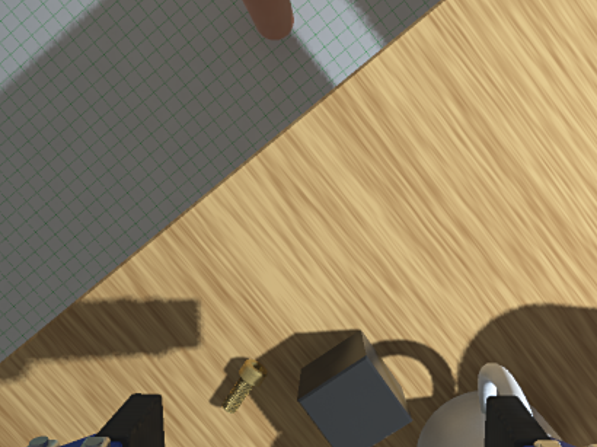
How far back from the lens is the bolt at (242, 386)? A rough figure will do. Answer: About 298 mm from the camera.
how far away is the block at (353, 396) from the camera in this shot
A rough figure will do. Answer: That's 261 mm.
Guess how far the surface at (93, 31) is from the lens. A rough figure will do. Answer: Somewhere near 1195 mm.
How far from the camera would you say the surface at (242, 408) is? A rough figure will do. Answer: The camera is 312 mm from the surface at (242, 408).
Determine the distance from the block at (353, 396) to the bolt at (242, 386). A rough figure will do. Answer: Roughly 72 mm.
